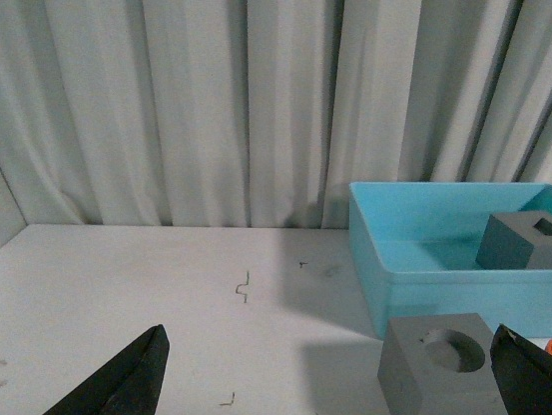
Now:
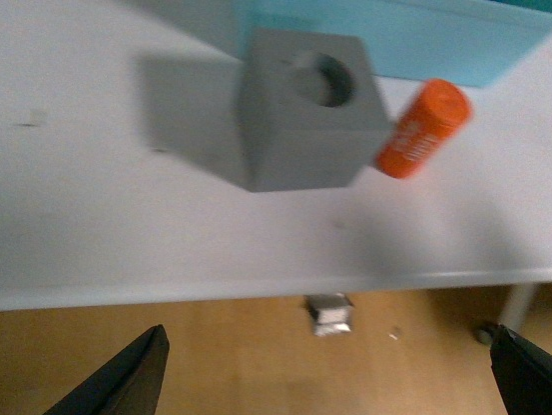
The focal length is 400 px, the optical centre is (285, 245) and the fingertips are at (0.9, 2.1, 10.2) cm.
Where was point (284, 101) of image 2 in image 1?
[424, 371]
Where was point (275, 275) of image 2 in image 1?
out of view
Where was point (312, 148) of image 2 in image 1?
[456, 410]
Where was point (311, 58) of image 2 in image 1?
[440, 334]
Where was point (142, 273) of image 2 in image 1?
out of view
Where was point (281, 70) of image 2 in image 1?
[418, 346]
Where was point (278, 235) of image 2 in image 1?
out of view
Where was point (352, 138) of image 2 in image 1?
[492, 398]
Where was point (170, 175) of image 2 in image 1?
out of view
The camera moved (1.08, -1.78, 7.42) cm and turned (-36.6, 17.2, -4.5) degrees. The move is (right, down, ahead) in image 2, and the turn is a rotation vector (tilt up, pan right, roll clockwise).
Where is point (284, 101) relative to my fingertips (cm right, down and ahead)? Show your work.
Same point in image 1: (424, 371)
Lens distortion: small, but the shift is too small to rely on once the turn is undone
Depth ≈ 25.8 cm
Right of the camera = (x − centre x) × depth / focal length = (284 − 285) × 25.8 / 400 = -0.1 cm
Down from the camera = (y − centre y) × depth / focal length = (101 − 245) × 25.8 / 400 = -9.3 cm
From the fingertips = (right, down, depth) − fingertips = (-0.1, -9.3, 25.8) − (0.9, 2.1, 10.2) = (-1.0, -11.4, 15.6) cm
If I closed now, would that point be between the fingertips? no
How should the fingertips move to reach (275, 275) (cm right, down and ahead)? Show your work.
Same point in image 1: out of view, so can't triangulate
Depth ≈ 29.9 cm
Right of the camera = (x − centre x) × depth / focal length = (275 − 285) × 29.9 / 400 = -0.7 cm
Down from the camera = (y − centre y) × depth / focal length = (275 − 245) × 29.9 / 400 = 2.2 cm
From the fingertips = (right, down, depth) − fingertips = (-0.7, 2.2, 29.9) − (0.9, 2.1, 10.2) = (-1.6, 0.1, 19.7) cm
If I closed now, would that point be between the fingertips? no
